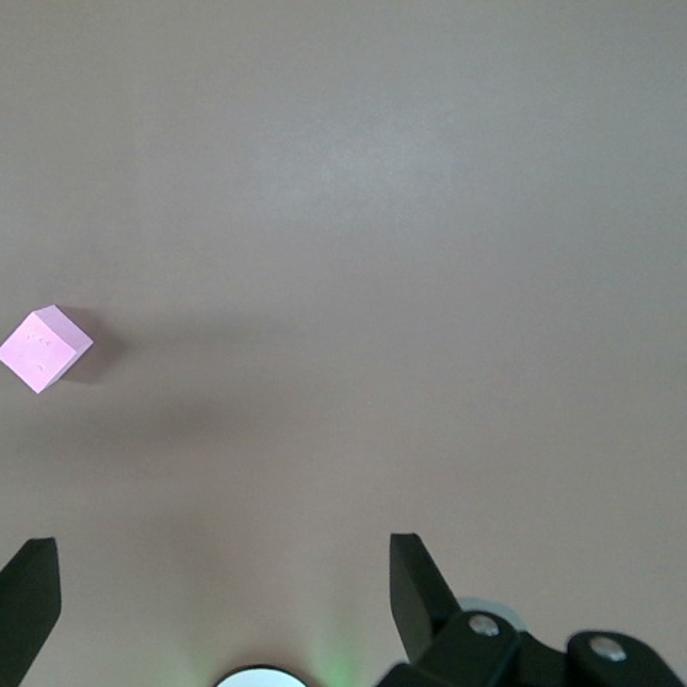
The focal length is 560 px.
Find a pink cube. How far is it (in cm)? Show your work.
Location: (42, 350)
Endpoints: (19, 375), (69, 320)
Apparent size = √((69 - 19)² + (375 - 320)²) = 74 px
True size ≈ 7.6 cm
Distance = focal length × true size / apparent size = 560 × 7.6 / 74 = 57.5 cm
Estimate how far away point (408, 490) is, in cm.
65.6
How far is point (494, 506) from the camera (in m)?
0.659
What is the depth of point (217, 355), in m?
0.628
